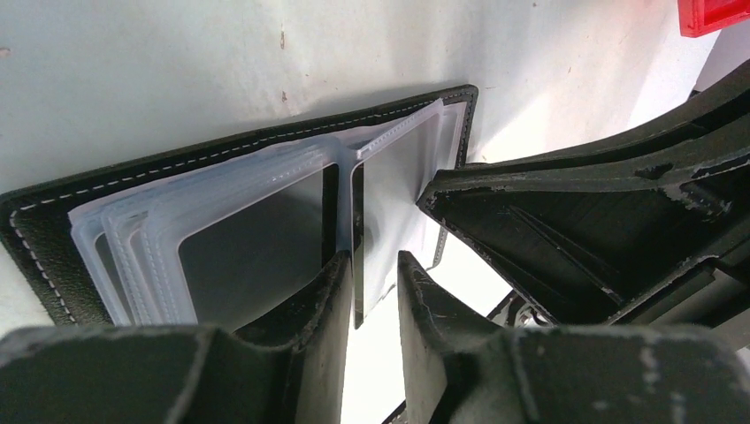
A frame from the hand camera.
gripper has to go right for the card holder @ (36, 238)? (Y/N)
Answer 'null' if you can't see it.
N
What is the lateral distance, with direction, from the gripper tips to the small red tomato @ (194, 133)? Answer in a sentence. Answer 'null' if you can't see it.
null
